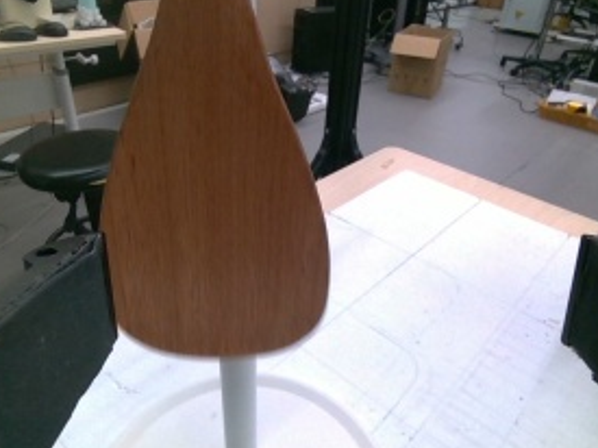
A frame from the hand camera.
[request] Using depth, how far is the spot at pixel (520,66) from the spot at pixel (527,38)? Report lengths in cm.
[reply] 146
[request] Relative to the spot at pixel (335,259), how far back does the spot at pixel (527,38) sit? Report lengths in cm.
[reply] 423
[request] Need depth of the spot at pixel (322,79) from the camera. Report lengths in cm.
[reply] 319
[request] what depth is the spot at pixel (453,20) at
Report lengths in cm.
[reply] 506
